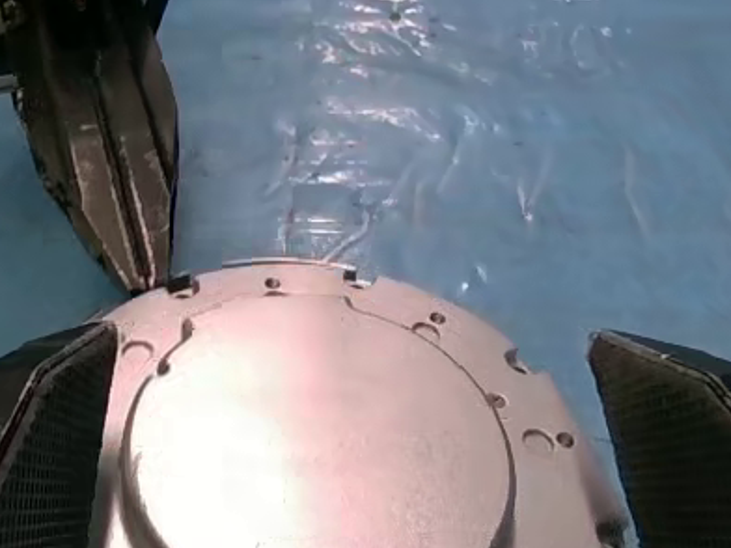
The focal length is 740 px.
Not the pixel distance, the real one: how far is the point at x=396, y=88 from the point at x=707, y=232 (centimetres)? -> It's about 12.2 cm.
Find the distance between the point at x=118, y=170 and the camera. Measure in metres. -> Somewhere near 0.138 m.
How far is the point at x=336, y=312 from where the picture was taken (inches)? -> It's about 4.6 in away.
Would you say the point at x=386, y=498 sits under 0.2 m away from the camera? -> yes
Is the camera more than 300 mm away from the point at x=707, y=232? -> no
